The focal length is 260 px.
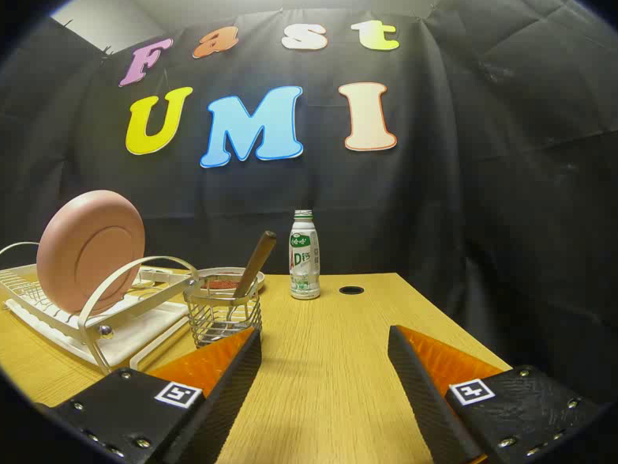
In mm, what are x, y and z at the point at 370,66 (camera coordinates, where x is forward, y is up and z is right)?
(226, 211, 65)

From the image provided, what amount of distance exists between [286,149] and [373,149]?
0.273ft

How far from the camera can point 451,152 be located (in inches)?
8.72

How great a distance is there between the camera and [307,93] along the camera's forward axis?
231 mm

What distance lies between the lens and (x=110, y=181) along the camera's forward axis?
244 millimetres

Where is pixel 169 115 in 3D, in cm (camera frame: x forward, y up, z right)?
(23.9, 15.2, -16.4)

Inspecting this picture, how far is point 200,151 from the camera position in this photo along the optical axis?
0.239 m

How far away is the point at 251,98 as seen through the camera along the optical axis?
234 millimetres

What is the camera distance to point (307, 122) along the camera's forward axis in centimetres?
23.2

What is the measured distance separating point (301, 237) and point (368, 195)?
10.6 centimetres

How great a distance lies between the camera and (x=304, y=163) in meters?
0.234

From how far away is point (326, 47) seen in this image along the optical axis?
8.97 inches

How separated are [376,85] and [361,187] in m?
0.132

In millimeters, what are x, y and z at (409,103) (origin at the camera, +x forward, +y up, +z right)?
(224, 155, 102)

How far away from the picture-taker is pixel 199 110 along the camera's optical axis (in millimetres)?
237

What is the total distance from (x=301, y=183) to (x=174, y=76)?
0.242 m

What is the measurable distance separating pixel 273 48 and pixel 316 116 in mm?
130

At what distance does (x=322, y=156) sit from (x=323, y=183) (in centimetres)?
3.1
